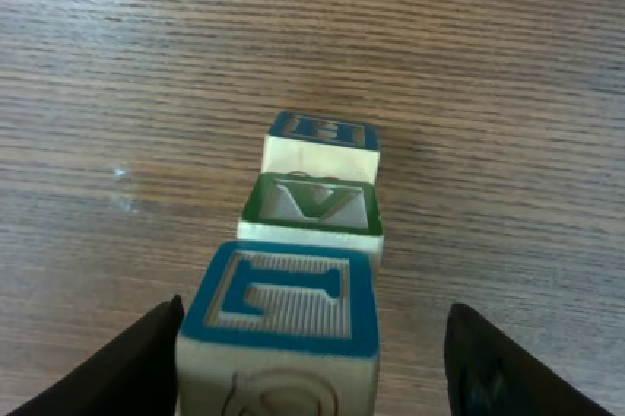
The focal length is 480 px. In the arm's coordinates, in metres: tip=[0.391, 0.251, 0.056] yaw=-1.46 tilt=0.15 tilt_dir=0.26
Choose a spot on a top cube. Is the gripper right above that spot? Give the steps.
Top cube: pixel (320, 146)
Going straight down, the gripper lands at: (318, 202)
Gap right in the picture ≈ 0.001 m
Gap up in the picture ≈ 0.028 m
Picture right, in the arm's axes = (cos(yaw), sin(yaw)) = (cos(-1.46), sin(-1.46)) = (0.111, -0.994)
Picture up, in the arm's axes = (-sin(yaw), cos(yaw)) = (0.994, 0.111)
Move = gap right × picture right + gap up × picture up = 0.001 × (0.111, -0.994) + 0.028 × (0.994, 0.111) = (0.028, 0.002) m
Goal = tip + move = (0.391, 0.251) + (0.028, 0.002) = (0.419, 0.253) m
Distance to move = √(0.028² + 0.002²) = 0.028 m
Lined up (within 0.02 m)? 0.028 ≥ 0.02, so no
